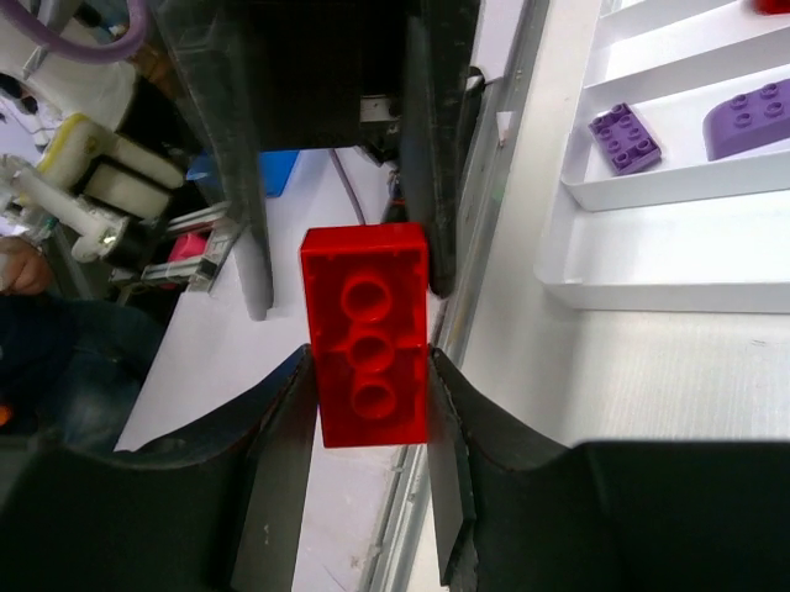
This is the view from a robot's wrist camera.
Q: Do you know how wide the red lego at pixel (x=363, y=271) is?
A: 1.2 inches
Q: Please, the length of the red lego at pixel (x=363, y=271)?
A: 2.6 inches
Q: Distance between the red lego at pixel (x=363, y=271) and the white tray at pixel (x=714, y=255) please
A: 11.2 inches
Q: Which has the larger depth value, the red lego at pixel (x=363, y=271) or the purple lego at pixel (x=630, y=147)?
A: the purple lego
